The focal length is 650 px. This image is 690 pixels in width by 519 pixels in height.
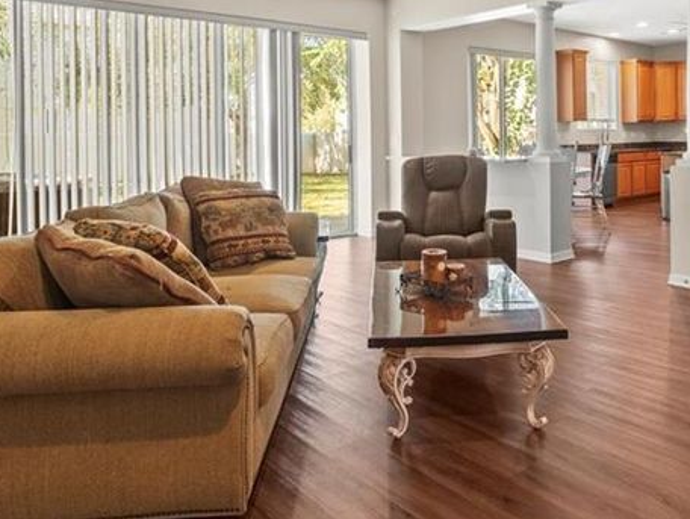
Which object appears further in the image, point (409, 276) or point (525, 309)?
point (409, 276)

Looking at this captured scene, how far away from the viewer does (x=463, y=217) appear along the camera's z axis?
4741mm

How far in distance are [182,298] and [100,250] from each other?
0.25 m

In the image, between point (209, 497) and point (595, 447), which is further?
point (595, 447)

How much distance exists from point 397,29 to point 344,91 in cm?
94

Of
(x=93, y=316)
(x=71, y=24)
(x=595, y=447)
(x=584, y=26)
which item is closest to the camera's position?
(x=93, y=316)

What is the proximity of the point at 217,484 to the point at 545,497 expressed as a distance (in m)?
1.01

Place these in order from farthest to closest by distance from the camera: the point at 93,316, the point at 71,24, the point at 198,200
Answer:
the point at 71,24 → the point at 198,200 → the point at 93,316

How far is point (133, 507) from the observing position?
1.94m

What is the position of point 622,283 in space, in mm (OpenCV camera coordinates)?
(2155, 184, 4867)

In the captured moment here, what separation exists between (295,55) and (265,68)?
1.21 ft

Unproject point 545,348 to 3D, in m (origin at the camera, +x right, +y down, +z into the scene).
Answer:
(0.79, 0.34, 2.55)

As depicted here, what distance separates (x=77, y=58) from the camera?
5.61 meters

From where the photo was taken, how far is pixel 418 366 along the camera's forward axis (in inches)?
134

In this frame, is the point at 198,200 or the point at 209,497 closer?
the point at 209,497

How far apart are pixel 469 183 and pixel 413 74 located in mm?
3029

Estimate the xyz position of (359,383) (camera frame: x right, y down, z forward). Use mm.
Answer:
(94, 552, 3214)

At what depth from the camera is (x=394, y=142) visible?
7448 mm

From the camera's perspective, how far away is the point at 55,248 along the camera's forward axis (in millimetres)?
1921

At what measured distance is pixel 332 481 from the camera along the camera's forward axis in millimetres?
2386

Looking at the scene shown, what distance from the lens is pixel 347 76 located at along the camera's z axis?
7364 millimetres

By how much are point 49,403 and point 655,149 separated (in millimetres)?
10488

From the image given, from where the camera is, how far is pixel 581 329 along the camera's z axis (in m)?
3.83
